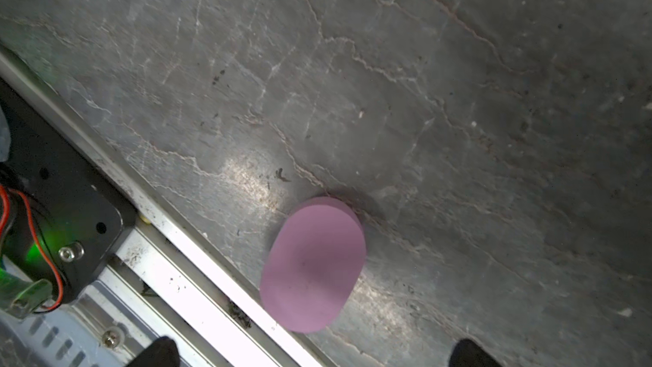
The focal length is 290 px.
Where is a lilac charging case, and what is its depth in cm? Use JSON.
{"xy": [313, 265], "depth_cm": 12.8}
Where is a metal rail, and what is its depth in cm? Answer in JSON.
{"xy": [197, 268], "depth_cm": 16.4}
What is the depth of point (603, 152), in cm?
13.0
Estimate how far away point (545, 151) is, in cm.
13.3
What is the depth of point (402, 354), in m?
0.157
